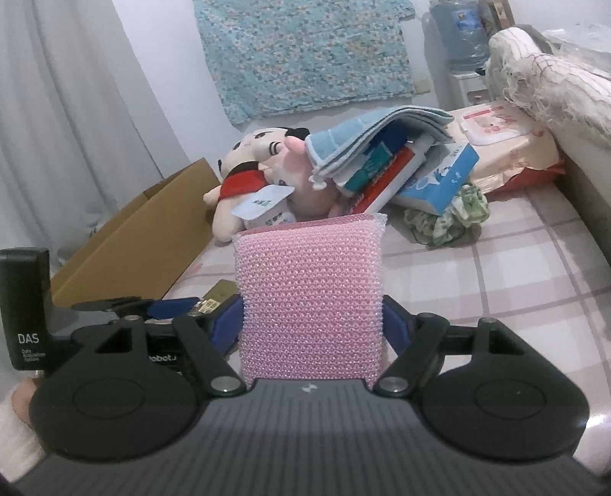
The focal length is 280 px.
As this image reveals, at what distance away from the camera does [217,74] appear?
162.3cm

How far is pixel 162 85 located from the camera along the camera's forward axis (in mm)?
1287

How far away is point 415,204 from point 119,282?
0.398 metres

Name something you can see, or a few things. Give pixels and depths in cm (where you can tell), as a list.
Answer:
- upright pink mesh sponge [311, 301]
- green cloth [447, 218]: 21.1 cm

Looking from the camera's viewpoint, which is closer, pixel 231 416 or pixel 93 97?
pixel 231 416

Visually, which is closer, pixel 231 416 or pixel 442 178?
pixel 231 416

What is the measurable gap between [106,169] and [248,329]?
1.700 meters

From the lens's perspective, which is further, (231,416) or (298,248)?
(298,248)

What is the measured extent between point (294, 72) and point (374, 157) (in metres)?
1.585

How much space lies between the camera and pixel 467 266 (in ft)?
0.619

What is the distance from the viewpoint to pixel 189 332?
7.5 cm

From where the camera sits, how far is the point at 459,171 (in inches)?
8.31

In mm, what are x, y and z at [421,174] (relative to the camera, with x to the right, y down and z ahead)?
(106, -54, 243)

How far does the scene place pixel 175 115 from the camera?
137.7 centimetres

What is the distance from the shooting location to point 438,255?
214 millimetres

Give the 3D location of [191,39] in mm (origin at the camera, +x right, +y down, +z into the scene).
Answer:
(-813, -1331, 1443)

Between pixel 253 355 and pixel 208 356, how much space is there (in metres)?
0.056

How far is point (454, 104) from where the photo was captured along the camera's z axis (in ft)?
4.421
